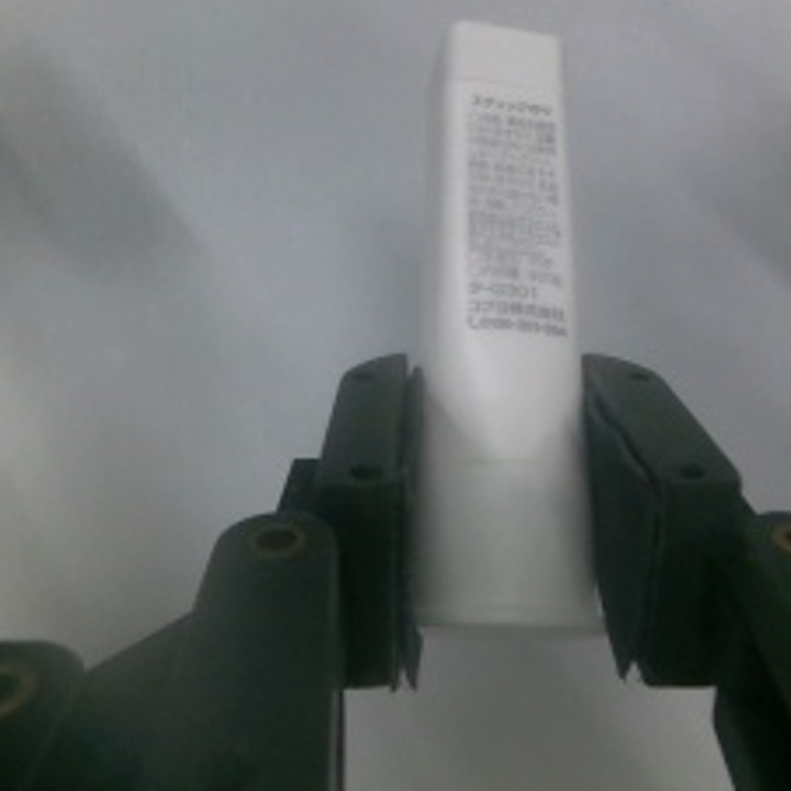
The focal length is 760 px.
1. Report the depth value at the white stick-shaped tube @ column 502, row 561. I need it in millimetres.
77 mm
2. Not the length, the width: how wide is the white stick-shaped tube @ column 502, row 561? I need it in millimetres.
16 mm
